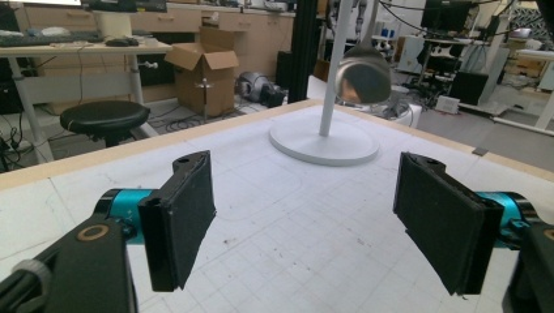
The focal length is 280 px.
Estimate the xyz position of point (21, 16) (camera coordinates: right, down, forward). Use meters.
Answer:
(-1.692, -0.929, 1.870)

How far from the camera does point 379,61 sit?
362mm

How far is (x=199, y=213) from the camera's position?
8.7 centimetres

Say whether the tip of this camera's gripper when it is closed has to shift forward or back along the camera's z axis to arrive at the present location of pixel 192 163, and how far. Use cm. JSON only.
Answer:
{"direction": "back", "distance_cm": 2.3}

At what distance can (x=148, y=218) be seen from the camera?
6.8 centimetres

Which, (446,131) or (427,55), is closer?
(446,131)

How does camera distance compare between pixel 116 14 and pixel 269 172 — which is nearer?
pixel 269 172

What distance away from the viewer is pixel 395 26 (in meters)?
4.565

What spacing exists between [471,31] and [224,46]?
3170 mm

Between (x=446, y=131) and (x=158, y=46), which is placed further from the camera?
(x=446, y=131)

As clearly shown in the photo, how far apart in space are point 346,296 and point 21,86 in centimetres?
204.3

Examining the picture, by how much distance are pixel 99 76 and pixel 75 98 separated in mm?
206

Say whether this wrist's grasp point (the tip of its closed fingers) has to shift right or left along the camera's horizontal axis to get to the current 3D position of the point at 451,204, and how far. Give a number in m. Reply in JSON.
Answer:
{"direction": "right", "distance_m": 0.036}

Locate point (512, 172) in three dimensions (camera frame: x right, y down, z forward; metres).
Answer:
(0.413, 0.029, 0.492)

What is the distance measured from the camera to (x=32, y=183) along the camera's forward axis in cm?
36.5

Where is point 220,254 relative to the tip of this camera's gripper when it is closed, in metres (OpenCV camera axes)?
(-0.067, 0.091, 0.169)

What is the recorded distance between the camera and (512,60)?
3593 millimetres

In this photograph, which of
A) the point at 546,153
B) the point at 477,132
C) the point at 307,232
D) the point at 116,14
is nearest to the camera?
the point at 307,232

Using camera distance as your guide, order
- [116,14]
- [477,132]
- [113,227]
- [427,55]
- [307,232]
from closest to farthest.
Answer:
[113,227]
[307,232]
[116,14]
[477,132]
[427,55]

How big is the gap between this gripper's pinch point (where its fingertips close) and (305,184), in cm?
29.7

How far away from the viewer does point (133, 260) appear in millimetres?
269

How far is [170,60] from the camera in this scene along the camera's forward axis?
2419 millimetres

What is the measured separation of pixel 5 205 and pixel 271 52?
3.349 meters

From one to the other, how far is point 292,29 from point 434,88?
1948 mm

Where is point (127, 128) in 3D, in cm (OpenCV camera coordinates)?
(-60.5, -11.3, 114.0)

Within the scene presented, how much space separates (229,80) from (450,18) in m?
2.704

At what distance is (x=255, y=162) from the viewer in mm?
454
